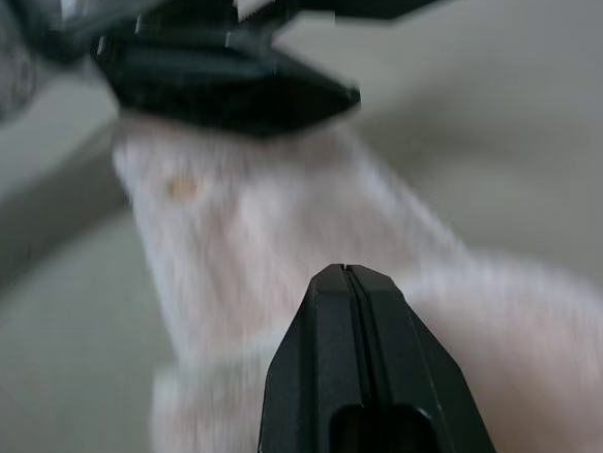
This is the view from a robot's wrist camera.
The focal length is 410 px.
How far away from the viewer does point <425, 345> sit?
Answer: about 66 millimetres
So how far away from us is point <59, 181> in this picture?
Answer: about 225 millimetres
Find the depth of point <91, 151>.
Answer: about 232 millimetres
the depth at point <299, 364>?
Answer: about 64 millimetres
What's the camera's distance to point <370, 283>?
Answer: about 78 millimetres
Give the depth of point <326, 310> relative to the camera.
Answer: about 70 millimetres
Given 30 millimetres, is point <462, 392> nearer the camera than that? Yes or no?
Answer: no
